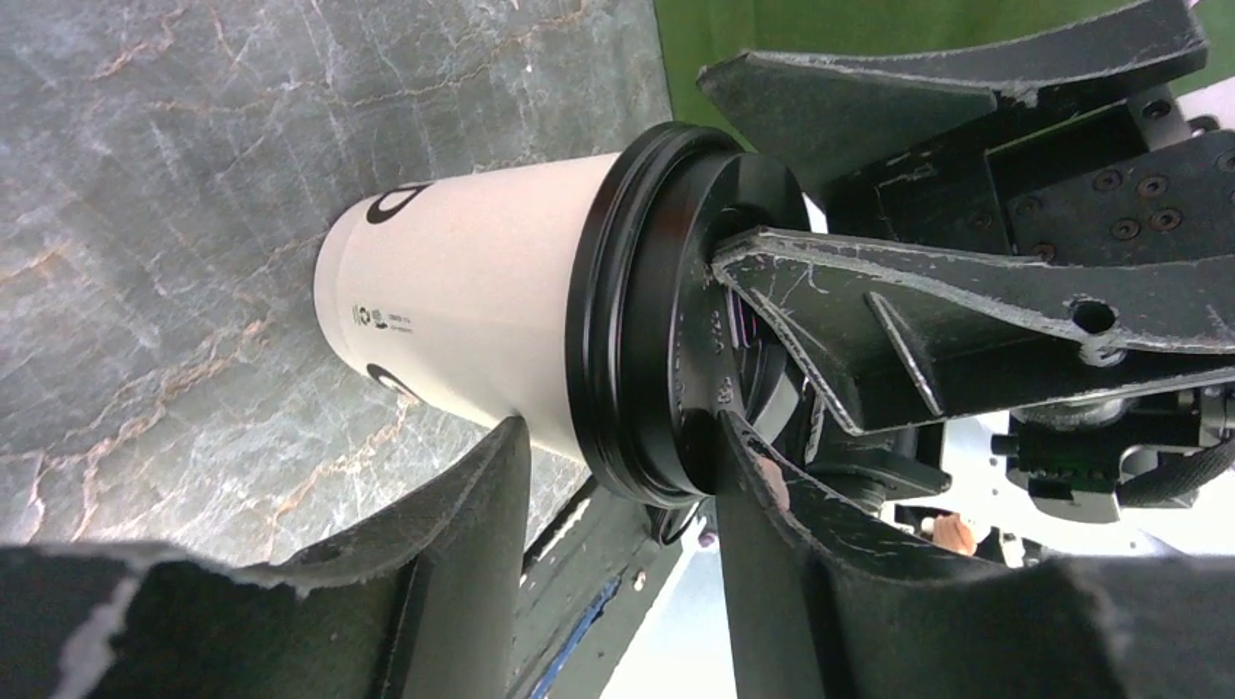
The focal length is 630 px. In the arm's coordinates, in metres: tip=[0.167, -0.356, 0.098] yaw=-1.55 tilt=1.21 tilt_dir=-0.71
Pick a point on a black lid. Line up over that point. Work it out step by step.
Black lid: pixel (661, 364)
Where the gripper would land: (354, 396)
Error right in the picture ≈ -0.025 m, ignoring height (the point only appears right of the landing spot because of the viewpoint)
Error up in the picture ≈ 0.021 m
Picture right, in the arm's axes = (cos(yaw), sin(yaw)) = (cos(-1.55), sin(-1.55)) = (0.021, -1.000)
Picture up, in the arm's axes = (-sin(yaw), cos(yaw)) = (1.000, 0.021)
Move = error right × picture right + error up × picture up = -0.025 × (0.021, -1.000) + 0.021 × (1.000, 0.021) = (0.020, 0.025) m
Goal = tip + move = (0.167, -0.356) + (0.020, 0.025) = (0.187, -0.331) m
Length of the move = √(0.020² + 0.025²) = 0.032 m
Lined up to begin with (within 0.02 m)? 0.032 ≥ 0.02, so no
